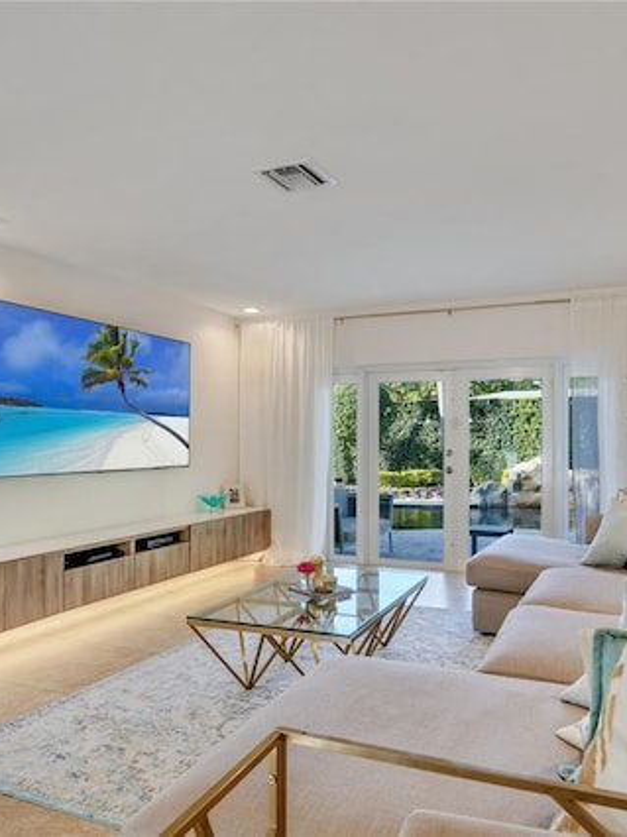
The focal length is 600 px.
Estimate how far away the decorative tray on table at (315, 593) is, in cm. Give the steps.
Edges: (285, 590), (353, 592)
Physical span ≈ 34.7 cm
Span in the image = √((353 − 285)² + (592 − 590)²) = 68 px
Distance from the camera = focal length × physical span ÷ span in the image = 600 × 34.7 ÷ 68 = 306.2 cm
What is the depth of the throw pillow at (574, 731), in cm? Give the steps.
Edges: (581, 717), (581, 752)
Physical span ≈ 8.2 cm
Span in the image = 752 − 717 = 35 px
Distance from the camera = focal length × physical span ÷ span in the image = 600 × 8.2 ÷ 35 = 140.6 cm
